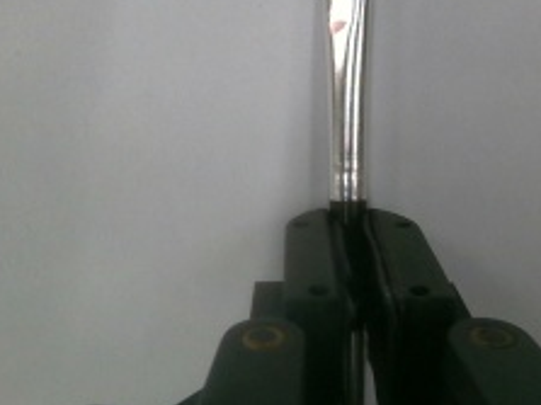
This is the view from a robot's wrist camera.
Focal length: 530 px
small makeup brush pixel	345,86
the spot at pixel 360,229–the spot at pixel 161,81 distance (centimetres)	5
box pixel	Not in view
